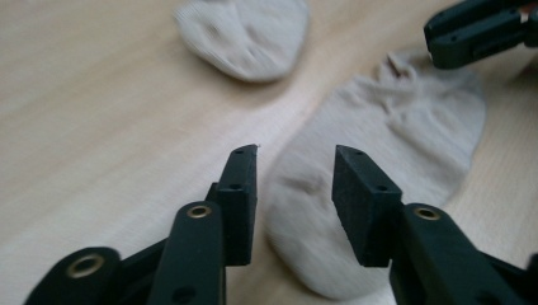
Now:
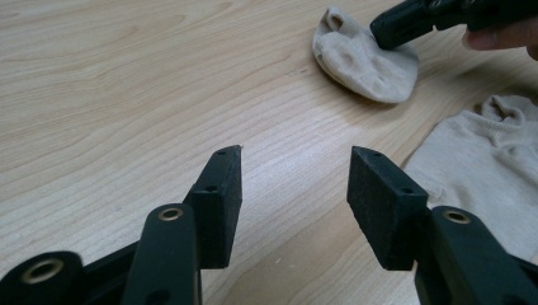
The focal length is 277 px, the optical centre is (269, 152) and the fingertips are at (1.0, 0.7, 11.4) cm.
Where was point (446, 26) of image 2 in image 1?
out of view
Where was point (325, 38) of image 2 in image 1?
[181, 8]
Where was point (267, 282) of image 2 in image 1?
out of view
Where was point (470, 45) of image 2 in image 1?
out of view
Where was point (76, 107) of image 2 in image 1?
out of view
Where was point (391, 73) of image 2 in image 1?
[269, 41]
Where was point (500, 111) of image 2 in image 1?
[395, 70]
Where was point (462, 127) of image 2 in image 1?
[354, 96]
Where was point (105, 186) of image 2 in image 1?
out of view
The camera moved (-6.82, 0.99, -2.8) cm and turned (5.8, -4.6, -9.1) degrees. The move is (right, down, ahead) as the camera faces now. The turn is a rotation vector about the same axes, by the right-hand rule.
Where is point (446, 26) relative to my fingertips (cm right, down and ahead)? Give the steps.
Same point in image 1: out of view, so can't triangulate
Estimated depth ~ 19.3 cm
Right of the camera ~ 12.5 cm
Down from the camera ~ -8.9 cm
From the fingertips = (right, down, depth) - fingertips = (12.5, -8.9, 19.3) - (1.0, 0.7, 11.4) = (11.5, -9.6, 7.9) cm
Between the fingers? no
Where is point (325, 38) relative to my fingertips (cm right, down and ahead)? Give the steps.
Same point in image 1: (181, 8)
Lens distortion: small
With the camera's turn undone = (181, 8) rotated by (-5.8, 4.6, 9.1) degrees = (228, 35)
Disparity in x = 228 - 325 = -97 px
Pixels from centre = 228 - 269 = -41 px
Depth = (focal length * move right - pixels from centre * move ahead) / disparity = (277 * (-6.82) - (-41) * (-2.8)) / (-97) = (-1889.14 - 114.8) / (-97) = -2003.94 / (-97) = 20.7 cm
Right of the camera = (x - centre x) * depth / focal length = (325 - 269) * 20.7 / 277 = 4.2 cm
Down from the camera = (y - centre y) * depth / focal length = (38 - 152) * 20.7 / 277 = -8.5 cm
From the fingertips = (right, down, depth) - fingertips = (4.2, -8.5, 20.7) - (1.0, 0.7, 11.4) = (3.2, -9.2, 9.3) cm
Between the fingers? no
